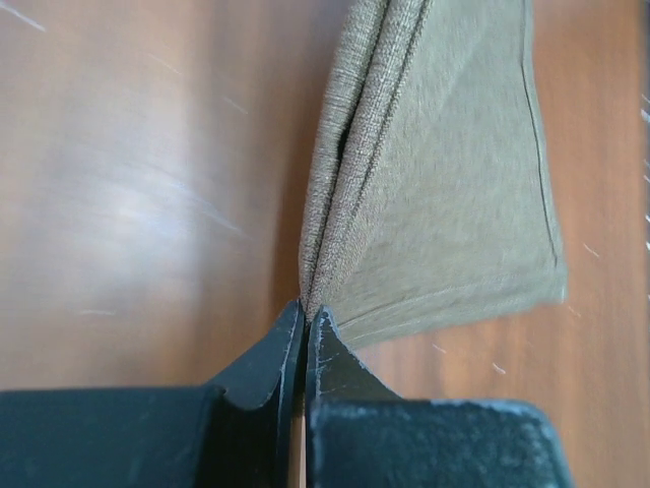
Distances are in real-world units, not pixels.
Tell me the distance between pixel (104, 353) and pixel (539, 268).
26.0 cm
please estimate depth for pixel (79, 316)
16.7 cm
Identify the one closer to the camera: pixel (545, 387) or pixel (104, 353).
Pixel (104, 353)
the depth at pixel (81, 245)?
17.0 cm
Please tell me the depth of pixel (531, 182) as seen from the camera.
27.2 cm
